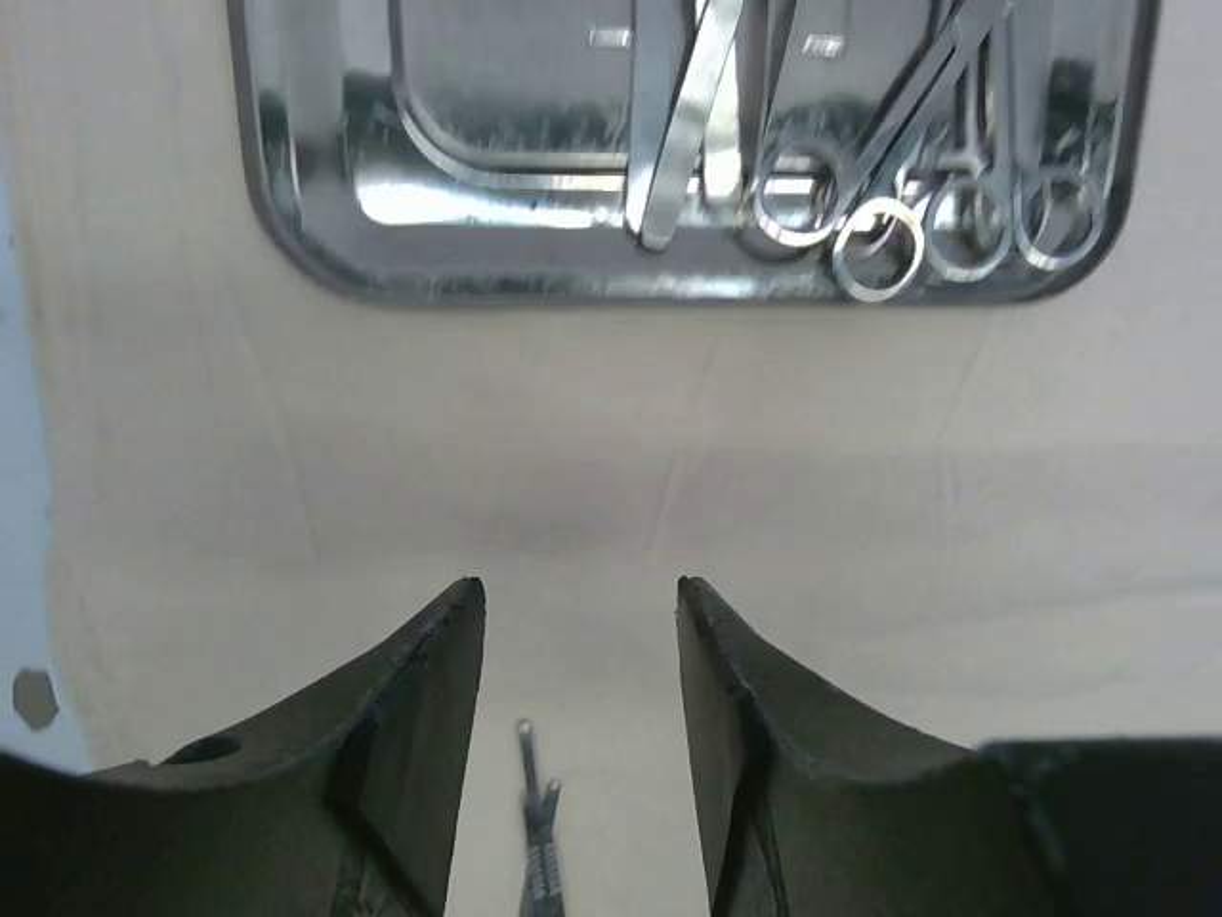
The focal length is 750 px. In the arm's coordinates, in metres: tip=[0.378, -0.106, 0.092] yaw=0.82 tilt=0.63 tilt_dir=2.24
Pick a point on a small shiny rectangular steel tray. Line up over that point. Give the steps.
Small shiny rectangular steel tray: pixel (816, 151)
Spot straight below the gripper: (564, 490)
Offset right in the image ≈ 0.071 m
Offset up in the image ≈ 0.098 m
Image right, in the arm's axes = (cos(yaw), sin(yaw)) = (cos(0.82), sin(0.82)) = (0.682, 0.731)
Image up, in the arm's axes = (-sin(yaw), cos(yaw)) = (-0.731, 0.682)
Move = offset right × image right + offset up × image up = 0.071 × (0.682, 0.731) + 0.098 × (-0.731, 0.682) = (-0.023, 0.119) m
Target = tip + move = (0.378, -0.106) + (-0.023, 0.119) = (0.355, 0.013) m
Length of the move = √((-0.023)² + 0.119²) = 0.121 m
Lined up already (within 0.02 m)? 0.121 ≥ 0.02, so no
